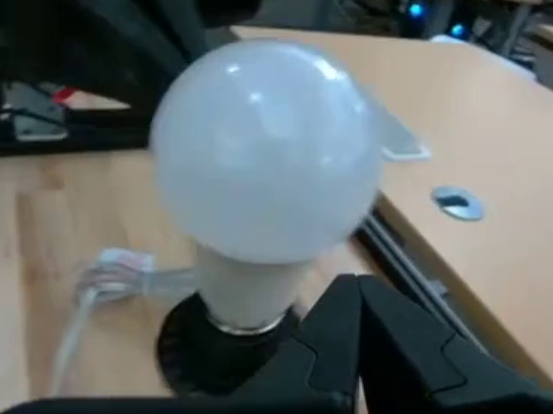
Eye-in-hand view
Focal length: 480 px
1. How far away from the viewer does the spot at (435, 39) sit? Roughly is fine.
1279 mm
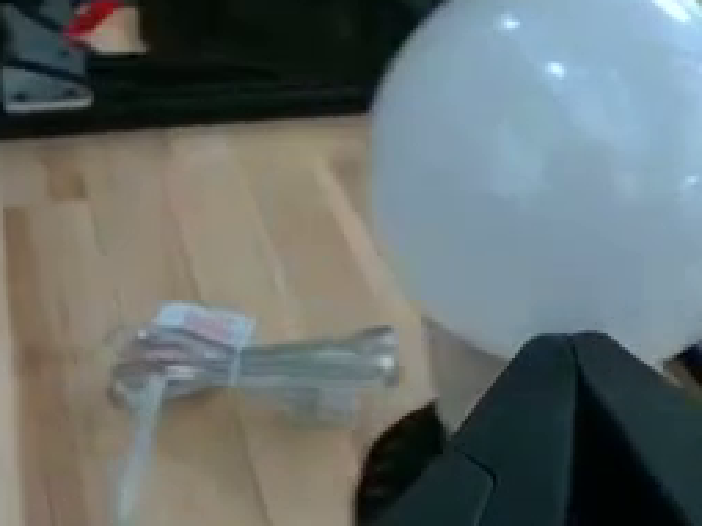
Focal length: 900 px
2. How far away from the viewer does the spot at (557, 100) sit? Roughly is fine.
125 mm
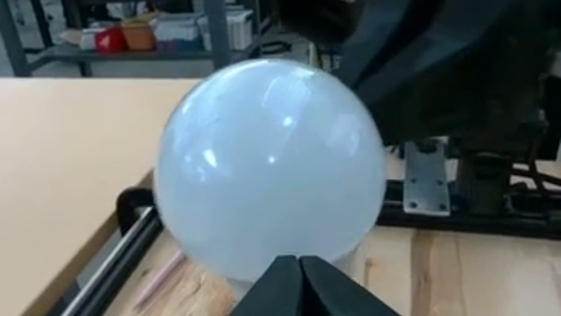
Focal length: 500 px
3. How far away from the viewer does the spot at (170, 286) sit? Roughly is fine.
498 mm
